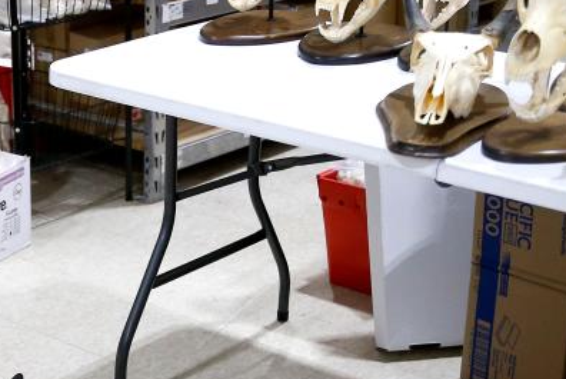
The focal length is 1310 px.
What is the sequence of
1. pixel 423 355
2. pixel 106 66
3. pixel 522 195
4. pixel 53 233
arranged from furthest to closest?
1. pixel 53 233
2. pixel 423 355
3. pixel 106 66
4. pixel 522 195

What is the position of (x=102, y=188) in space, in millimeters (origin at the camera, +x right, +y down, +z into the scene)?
(-619, -6, 4464)

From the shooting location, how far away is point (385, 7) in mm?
5173

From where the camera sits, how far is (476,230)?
3.05 metres

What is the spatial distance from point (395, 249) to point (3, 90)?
5.97 feet

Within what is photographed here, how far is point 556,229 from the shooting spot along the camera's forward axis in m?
2.93

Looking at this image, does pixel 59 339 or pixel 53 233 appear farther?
pixel 53 233

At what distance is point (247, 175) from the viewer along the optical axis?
3.23 metres

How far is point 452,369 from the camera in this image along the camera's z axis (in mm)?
3262

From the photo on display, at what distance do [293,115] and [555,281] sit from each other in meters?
0.86

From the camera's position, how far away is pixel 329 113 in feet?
8.01

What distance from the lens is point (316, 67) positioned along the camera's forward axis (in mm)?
2774

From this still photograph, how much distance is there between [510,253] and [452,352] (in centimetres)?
44

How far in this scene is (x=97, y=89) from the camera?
2668 millimetres

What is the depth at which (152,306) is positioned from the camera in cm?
356

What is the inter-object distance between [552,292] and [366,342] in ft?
1.94

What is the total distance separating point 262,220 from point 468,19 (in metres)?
2.35

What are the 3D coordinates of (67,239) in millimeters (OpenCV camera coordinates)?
(-660, 153, 3986)

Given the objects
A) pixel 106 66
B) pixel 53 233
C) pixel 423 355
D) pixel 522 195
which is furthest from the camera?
pixel 53 233

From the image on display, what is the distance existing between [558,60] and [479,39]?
31 centimetres

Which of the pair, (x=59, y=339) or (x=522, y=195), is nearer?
(x=522, y=195)

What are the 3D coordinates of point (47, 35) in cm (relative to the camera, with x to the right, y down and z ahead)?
(-80, -53, 443)

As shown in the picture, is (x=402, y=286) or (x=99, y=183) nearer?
(x=402, y=286)
